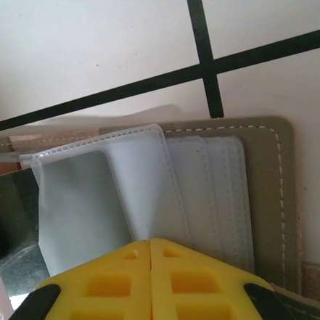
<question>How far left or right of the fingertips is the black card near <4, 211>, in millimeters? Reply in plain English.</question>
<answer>The side offset from the fingertips to the black card near <4, 211> works out to 53 millimeters to the left.</answer>
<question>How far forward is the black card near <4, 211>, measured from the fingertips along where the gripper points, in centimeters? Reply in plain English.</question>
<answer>The forward distance from the fingertips along the approach axis to the black card near <4, 211> is 1.3 centimeters.</answer>
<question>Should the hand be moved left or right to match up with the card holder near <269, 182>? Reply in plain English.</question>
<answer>Compared with the jaws, the card holder near <269, 182> is off to the right.</answer>
